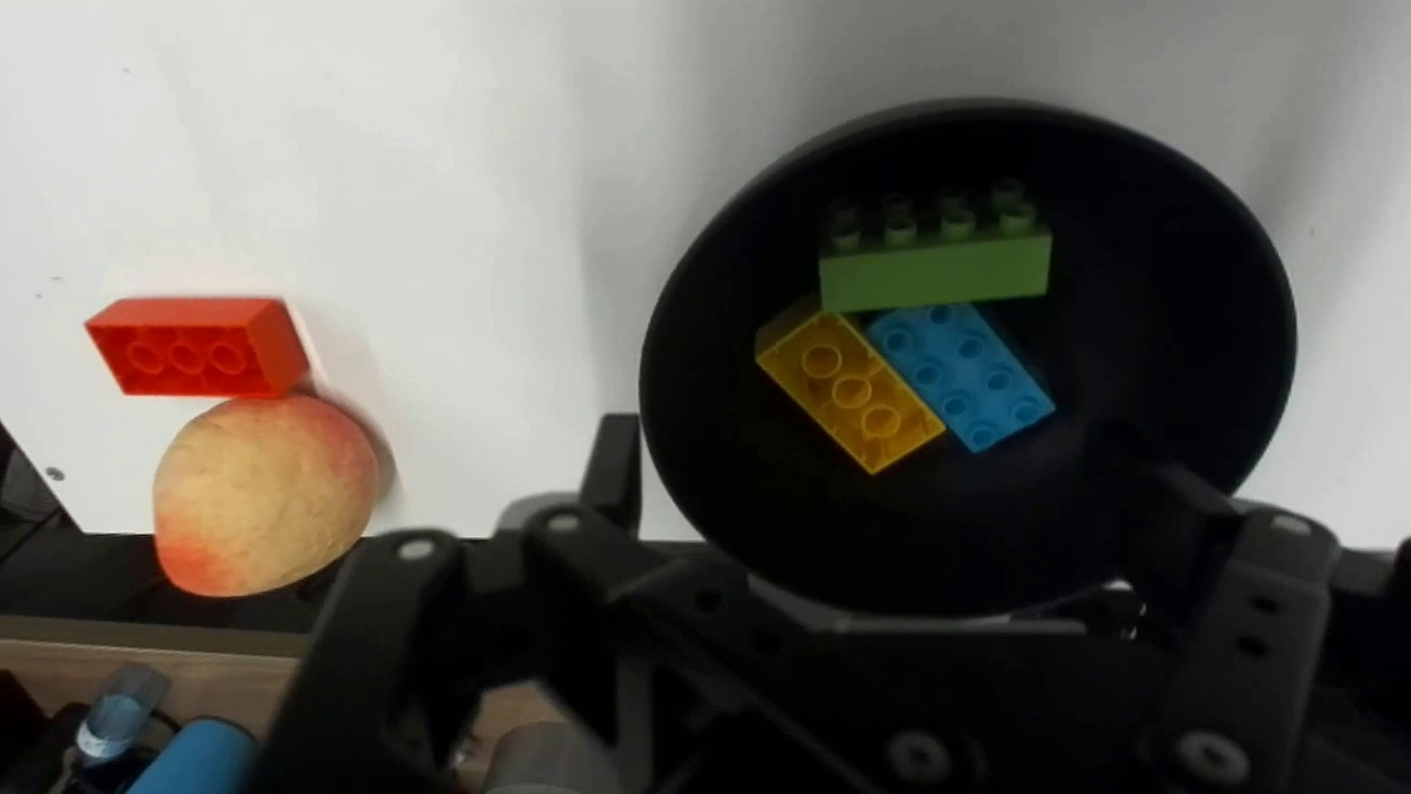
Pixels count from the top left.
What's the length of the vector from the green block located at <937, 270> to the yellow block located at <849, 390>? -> About 5.6 centimeters.
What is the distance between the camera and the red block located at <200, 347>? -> About 29.4 centimeters.
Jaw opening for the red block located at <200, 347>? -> About 3.8 centimeters.
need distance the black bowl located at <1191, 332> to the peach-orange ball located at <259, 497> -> About 29.9 centimeters.
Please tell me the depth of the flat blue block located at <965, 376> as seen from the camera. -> About 25.1 centimeters.
